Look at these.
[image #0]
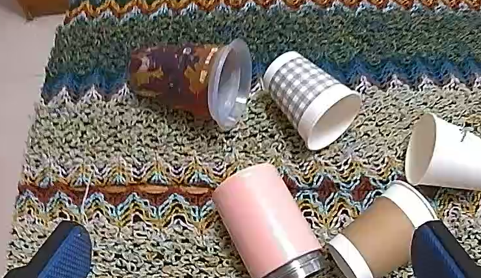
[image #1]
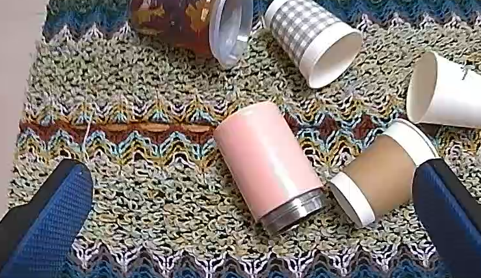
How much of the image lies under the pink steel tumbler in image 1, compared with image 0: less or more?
more

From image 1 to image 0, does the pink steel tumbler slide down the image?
yes

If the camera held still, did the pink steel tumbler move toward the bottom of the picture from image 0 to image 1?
no

